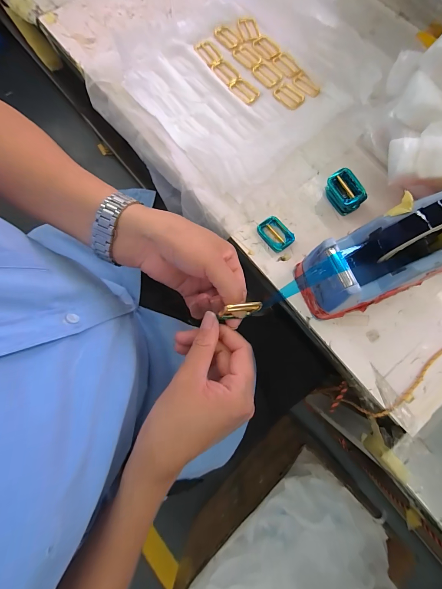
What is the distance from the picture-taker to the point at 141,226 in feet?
0.88

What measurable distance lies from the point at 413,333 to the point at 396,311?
0.03 m

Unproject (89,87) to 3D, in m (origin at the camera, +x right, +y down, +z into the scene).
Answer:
(-0.197, -0.324, 0.438)

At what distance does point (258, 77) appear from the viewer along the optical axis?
0.40 meters

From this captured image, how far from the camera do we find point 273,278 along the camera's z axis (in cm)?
34.2

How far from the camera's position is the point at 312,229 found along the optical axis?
351mm

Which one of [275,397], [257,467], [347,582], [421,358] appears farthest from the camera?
[257,467]

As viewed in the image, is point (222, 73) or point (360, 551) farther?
point (360, 551)

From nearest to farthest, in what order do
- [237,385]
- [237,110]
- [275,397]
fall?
[237,385], [237,110], [275,397]

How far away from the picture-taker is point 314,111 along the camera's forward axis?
1.223 ft

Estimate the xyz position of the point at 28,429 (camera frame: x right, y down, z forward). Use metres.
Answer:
(-0.125, 0.087, 0.219)

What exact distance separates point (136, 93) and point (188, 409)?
1.349 ft

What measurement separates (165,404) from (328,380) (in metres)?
0.29

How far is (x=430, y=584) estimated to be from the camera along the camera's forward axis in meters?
1.11

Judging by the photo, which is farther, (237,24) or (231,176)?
(237,24)

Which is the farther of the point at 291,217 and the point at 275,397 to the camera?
the point at 275,397

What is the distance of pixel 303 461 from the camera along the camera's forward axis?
71.6cm

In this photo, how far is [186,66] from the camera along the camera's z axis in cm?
41.3

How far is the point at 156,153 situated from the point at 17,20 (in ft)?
2.76

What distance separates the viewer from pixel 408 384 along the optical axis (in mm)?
296

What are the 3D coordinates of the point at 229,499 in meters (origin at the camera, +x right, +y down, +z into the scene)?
(0.035, 0.509, 0.783)

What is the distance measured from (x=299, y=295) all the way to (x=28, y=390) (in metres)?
0.26

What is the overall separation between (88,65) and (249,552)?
3.054 feet
